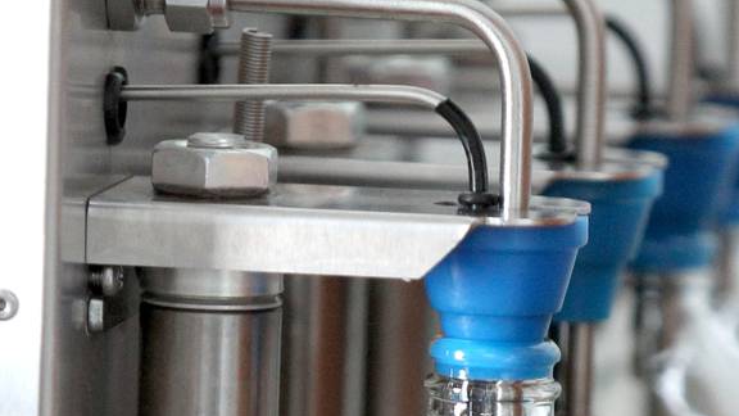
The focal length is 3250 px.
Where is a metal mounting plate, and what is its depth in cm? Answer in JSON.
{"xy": [282, 231], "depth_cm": 80.6}
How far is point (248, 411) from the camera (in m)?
0.833
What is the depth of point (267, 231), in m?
0.806
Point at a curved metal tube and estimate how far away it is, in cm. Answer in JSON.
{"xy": [299, 93], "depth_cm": 82.5}
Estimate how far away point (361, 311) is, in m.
0.999
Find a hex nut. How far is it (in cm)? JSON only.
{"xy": [214, 167], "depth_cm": 81.8}
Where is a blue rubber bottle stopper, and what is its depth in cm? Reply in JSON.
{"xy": [502, 299], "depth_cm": 80.8}
